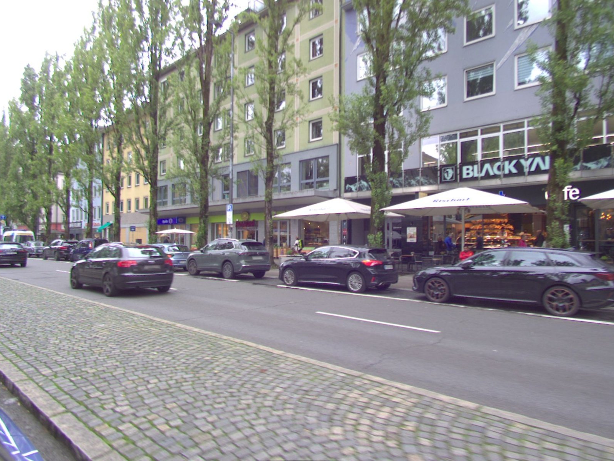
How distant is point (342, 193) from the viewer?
25382 millimetres

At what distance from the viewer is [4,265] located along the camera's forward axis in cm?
2025

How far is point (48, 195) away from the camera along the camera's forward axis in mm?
49075

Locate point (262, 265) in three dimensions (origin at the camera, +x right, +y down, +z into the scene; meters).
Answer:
(-1.81, 1.39, 15.59)

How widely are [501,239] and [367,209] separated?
8158mm

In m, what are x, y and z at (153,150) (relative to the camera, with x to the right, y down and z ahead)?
(-11.93, -6.03, 29.56)

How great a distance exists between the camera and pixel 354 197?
23.1 metres

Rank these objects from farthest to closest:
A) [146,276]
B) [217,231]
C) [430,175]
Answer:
[217,231] > [430,175] > [146,276]

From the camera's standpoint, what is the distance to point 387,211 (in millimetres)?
16517

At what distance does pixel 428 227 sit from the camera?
22196 millimetres

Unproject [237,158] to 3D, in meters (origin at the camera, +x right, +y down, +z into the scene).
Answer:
(-5.97, -6.01, 32.89)

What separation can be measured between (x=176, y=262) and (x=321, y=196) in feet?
52.3

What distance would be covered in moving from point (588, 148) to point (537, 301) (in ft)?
23.8

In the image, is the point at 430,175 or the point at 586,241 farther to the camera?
the point at 430,175

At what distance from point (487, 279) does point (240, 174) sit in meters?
26.2

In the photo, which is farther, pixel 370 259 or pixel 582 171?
pixel 582 171

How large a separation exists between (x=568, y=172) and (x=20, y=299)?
16087 mm

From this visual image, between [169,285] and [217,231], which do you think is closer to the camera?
[169,285]

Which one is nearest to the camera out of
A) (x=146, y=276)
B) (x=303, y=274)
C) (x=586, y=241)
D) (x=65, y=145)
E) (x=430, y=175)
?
(x=146, y=276)

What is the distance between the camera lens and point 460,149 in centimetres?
2551

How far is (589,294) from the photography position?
25.7 feet

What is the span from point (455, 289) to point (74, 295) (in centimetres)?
1028

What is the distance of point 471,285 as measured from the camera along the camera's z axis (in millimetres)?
9298
